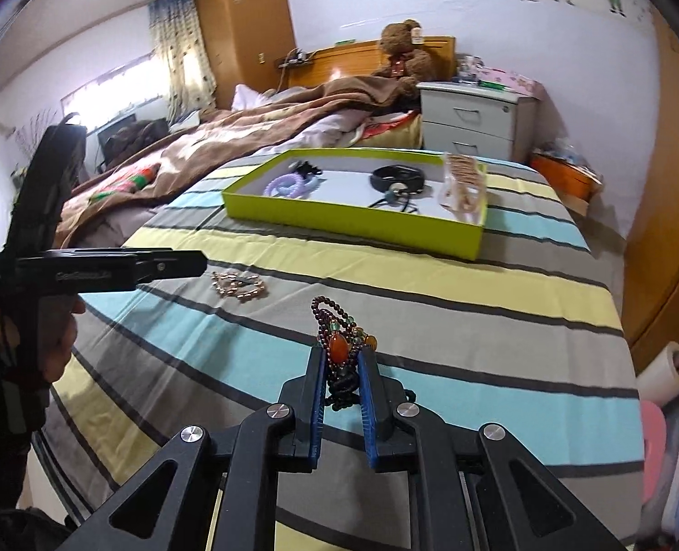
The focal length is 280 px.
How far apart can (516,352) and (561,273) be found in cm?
10.1

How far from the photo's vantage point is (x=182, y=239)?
0.987ft

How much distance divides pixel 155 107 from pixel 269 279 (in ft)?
9.54

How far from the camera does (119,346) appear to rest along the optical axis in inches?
7.30

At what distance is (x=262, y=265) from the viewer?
240 mm

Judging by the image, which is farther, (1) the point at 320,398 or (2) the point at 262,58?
(2) the point at 262,58

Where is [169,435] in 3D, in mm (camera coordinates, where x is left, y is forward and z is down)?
(104, 128, 96)

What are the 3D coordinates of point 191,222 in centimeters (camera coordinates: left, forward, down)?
(19.5, 33.1, -7.2)

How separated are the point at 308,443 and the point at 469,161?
0.28 metres

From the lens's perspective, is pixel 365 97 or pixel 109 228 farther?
pixel 365 97

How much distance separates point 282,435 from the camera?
0.228 ft

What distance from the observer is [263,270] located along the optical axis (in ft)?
0.77

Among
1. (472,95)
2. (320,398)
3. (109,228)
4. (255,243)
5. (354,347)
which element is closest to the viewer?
(320,398)

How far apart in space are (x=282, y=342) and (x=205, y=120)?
7.951ft

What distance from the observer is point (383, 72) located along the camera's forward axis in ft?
3.56

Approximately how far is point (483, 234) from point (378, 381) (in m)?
0.20

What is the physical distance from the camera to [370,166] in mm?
354

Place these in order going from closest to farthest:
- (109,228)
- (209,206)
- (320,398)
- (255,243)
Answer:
(320,398), (255,243), (209,206), (109,228)

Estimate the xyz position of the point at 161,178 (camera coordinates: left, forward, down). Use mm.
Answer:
(550, 710, -306)

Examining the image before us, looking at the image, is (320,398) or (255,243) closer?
(320,398)

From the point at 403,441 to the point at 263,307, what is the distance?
155 millimetres

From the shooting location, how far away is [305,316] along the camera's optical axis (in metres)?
0.19

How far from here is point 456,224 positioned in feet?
0.64
